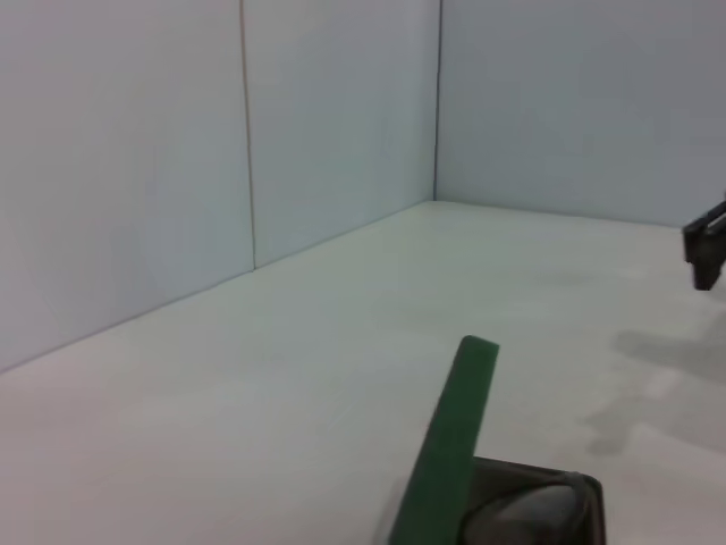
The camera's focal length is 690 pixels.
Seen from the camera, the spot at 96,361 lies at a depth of 46.3 cm.
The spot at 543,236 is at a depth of 77.7 cm.
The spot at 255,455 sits 36.0 cm from the camera.
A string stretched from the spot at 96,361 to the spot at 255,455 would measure 16.3 cm.
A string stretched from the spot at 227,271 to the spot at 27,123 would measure 22.5 cm.
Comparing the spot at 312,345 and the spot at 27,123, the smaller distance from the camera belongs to the spot at 27,123.
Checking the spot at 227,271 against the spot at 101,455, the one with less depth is the spot at 101,455.
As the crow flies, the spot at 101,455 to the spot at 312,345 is 17.1 cm.
